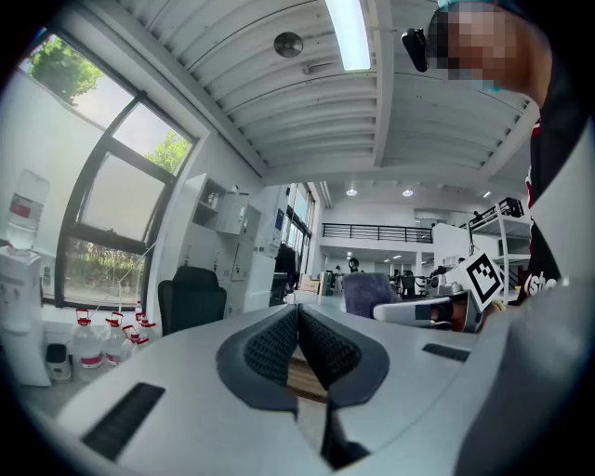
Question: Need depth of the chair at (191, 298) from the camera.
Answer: 0.89 metres

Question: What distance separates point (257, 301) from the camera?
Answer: 1.80 metres

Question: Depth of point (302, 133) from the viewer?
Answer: 1.75 metres

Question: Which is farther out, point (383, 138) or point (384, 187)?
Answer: Point (384, 187)

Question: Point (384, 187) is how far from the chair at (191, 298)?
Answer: 8.26 metres

